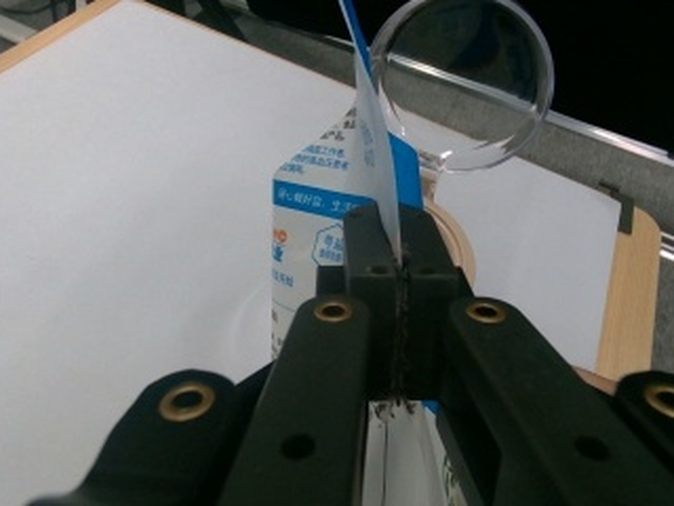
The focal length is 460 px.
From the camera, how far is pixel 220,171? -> Roughly 34.7 centimetres from the viewpoint.
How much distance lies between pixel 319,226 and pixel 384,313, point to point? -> The distance is about 7.9 centimetres.
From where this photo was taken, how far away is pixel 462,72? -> Pixel 462,72 sits about 19.7 centimetres away.
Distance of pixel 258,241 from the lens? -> Its depth is about 31.6 centimetres.
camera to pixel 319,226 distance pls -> I'd say 16.1 centimetres.
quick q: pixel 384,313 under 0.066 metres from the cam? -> No.
